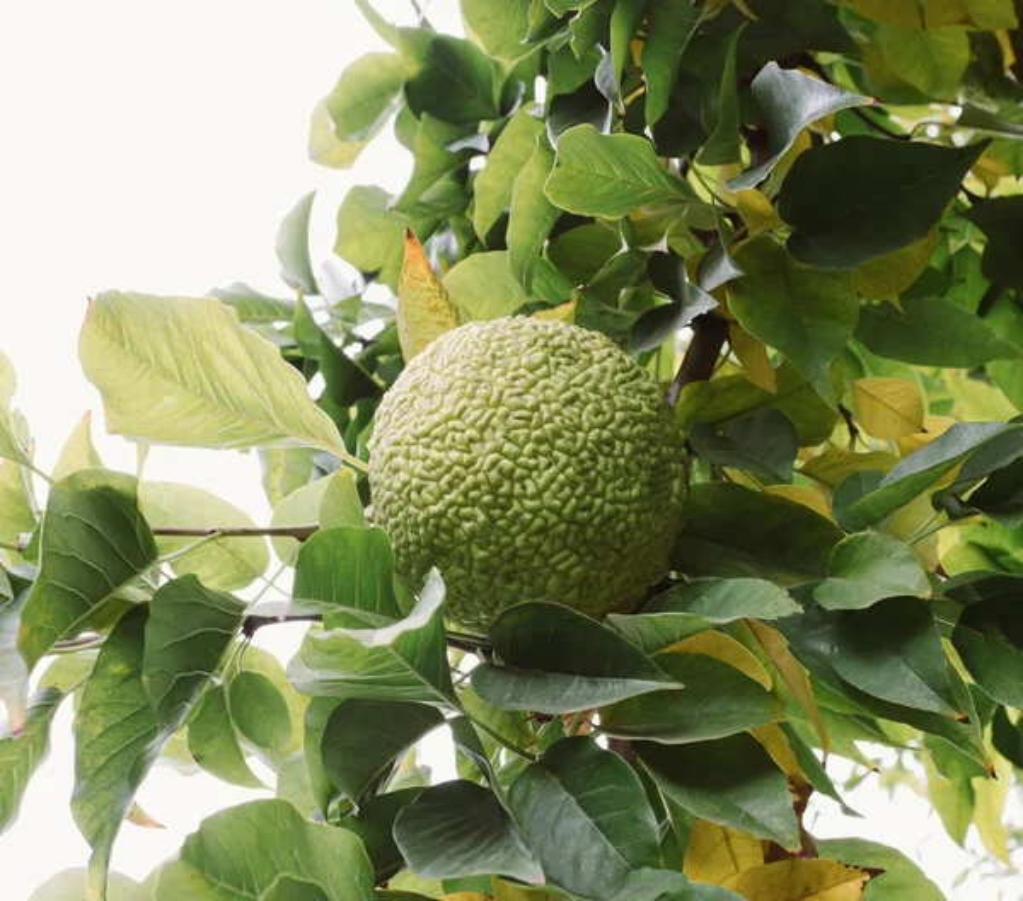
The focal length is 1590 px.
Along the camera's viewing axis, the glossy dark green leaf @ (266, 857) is 507 millimetres out.
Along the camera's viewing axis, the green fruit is 557 millimetres out.
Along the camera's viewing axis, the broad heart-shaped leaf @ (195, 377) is 570 millimetres out.
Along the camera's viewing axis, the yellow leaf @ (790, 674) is 581 millimetres out.
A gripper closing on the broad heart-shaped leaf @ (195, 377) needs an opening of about 53 millimetres.
